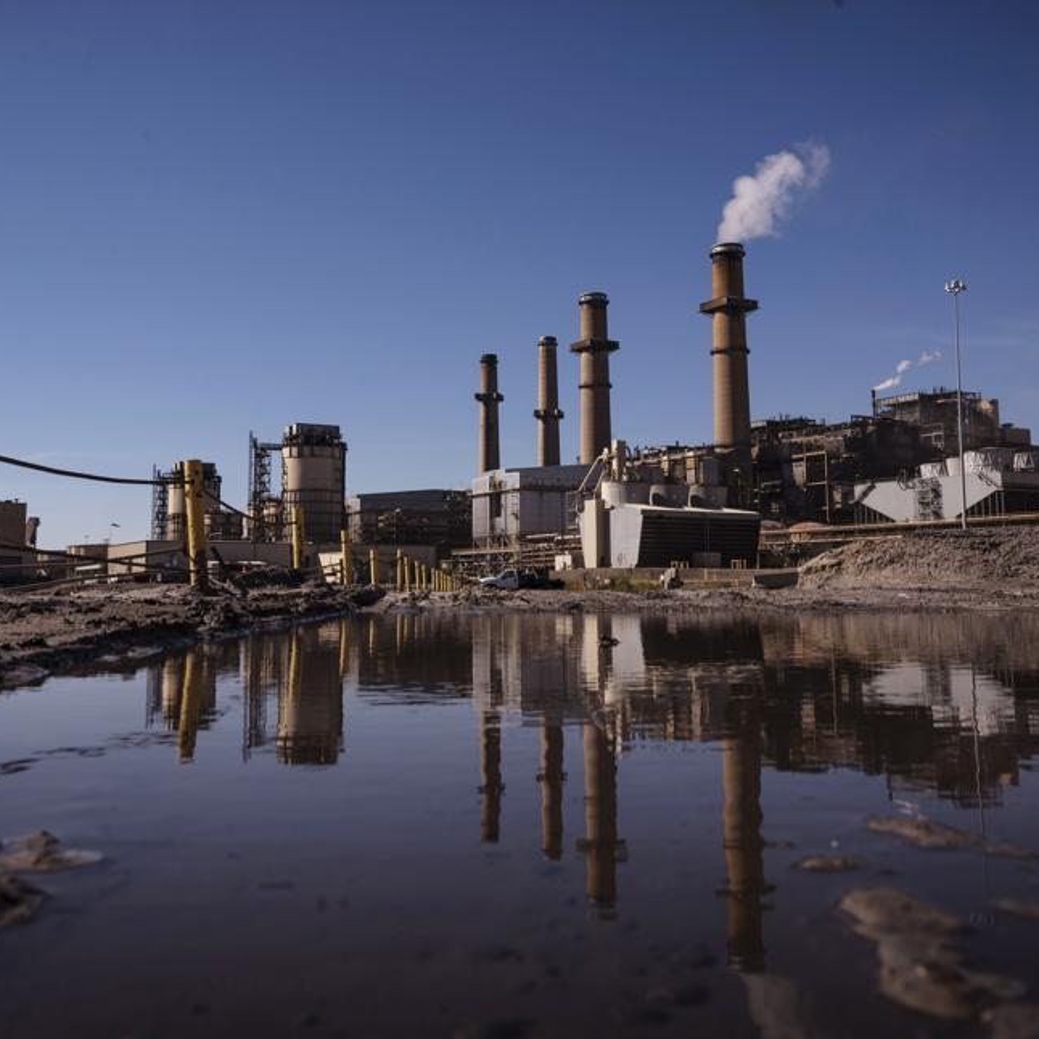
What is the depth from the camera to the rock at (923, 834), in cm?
238.5
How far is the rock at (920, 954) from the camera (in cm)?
159.3
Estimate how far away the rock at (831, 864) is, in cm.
212.7
